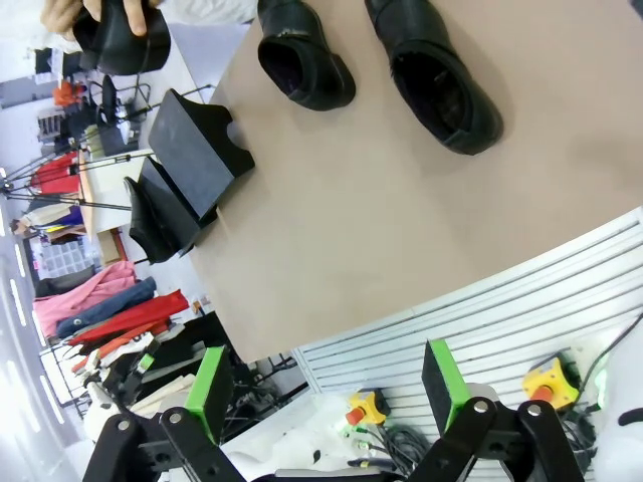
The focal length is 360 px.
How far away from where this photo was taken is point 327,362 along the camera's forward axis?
1.001 metres

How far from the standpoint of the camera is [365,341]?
0.861 meters

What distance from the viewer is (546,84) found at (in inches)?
12.24

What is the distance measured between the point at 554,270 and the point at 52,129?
7277 millimetres

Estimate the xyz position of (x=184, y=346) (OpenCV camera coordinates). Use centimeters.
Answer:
(-78.2, 57.2, 197.2)

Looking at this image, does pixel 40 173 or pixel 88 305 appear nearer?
pixel 88 305

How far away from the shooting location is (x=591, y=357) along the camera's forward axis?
0.455 meters

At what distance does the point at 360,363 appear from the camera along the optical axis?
897 mm

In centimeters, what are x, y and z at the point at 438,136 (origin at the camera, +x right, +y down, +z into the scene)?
(12.4, -11.7, 35.2)

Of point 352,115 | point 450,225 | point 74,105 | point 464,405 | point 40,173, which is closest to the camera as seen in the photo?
point 464,405

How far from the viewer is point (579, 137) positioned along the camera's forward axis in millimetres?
304

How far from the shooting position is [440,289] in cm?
50.0

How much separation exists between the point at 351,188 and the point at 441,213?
157 mm

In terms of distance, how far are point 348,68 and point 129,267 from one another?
2034mm

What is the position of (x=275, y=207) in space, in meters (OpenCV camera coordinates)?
(-0.085, -0.082, 0.717)

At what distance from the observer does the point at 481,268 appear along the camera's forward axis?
44.3 centimetres

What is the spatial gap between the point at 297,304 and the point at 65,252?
6268mm

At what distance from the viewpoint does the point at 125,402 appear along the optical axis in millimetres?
732

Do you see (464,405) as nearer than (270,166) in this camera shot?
Yes

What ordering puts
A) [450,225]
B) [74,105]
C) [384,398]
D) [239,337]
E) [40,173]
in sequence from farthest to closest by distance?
[74,105] → [40,173] → [239,337] → [384,398] → [450,225]

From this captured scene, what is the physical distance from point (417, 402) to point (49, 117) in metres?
7.243

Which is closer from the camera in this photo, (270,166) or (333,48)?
(333,48)

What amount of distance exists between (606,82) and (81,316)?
7.322 ft
